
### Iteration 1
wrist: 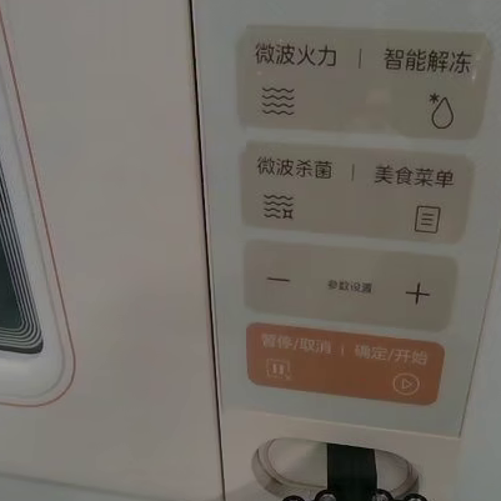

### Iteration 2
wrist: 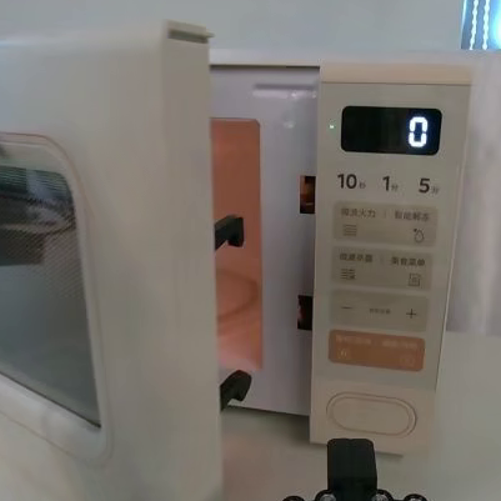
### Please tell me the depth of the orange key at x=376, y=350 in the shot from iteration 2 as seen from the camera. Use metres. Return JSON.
{"value_m": 0.30}

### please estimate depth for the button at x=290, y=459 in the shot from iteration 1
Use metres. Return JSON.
{"value_m": 0.17}

